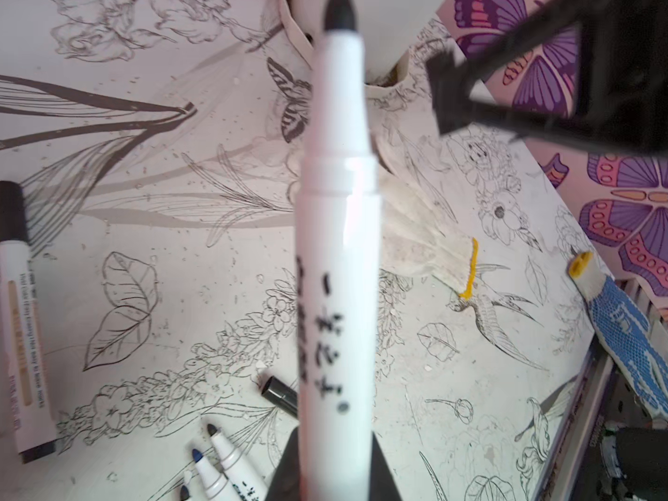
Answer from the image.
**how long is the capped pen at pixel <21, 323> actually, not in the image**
I'd put the capped pen at pixel <21, 323> at 13.7cm.

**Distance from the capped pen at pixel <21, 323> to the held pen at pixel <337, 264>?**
Approximately 19.2cm.

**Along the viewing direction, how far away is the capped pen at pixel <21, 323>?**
Its depth is about 15.7cm.

